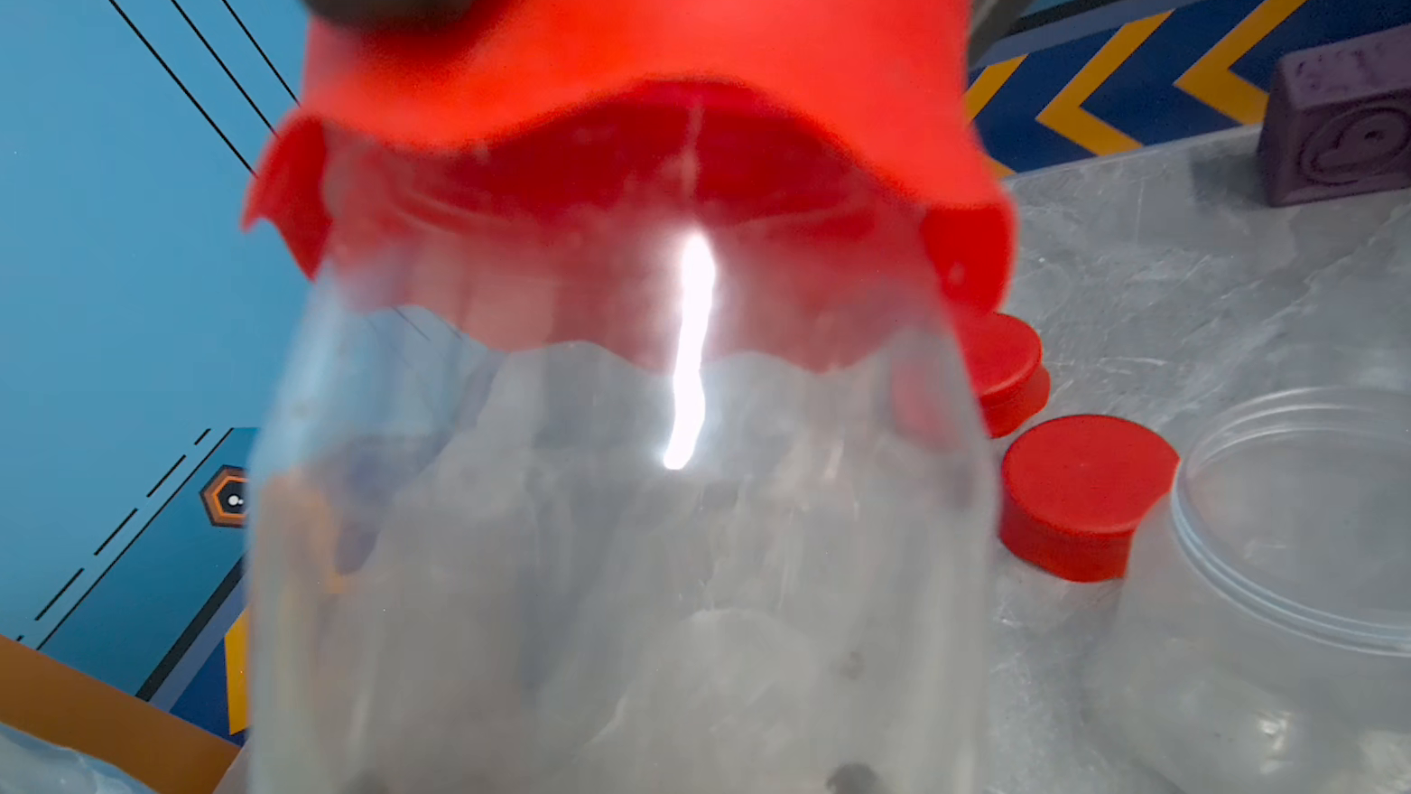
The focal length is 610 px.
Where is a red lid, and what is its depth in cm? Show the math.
Position in the image: (1090, 468)
Edge pixels: (1041, 567), (1114, 418)
Size in the image = √((1114 − 1041)² + (567 − 418)²) = 166 px
Physical size ≈ 7.2 cm
Distance from the camera = focal length × physical size ÷ size in the image = 610 × 7.2 ÷ 166 = 26.5 cm
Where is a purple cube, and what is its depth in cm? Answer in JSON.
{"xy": [1336, 84], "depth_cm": 30.9}
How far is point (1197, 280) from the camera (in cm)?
33.7
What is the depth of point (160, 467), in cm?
42.2
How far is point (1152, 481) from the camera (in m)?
0.254
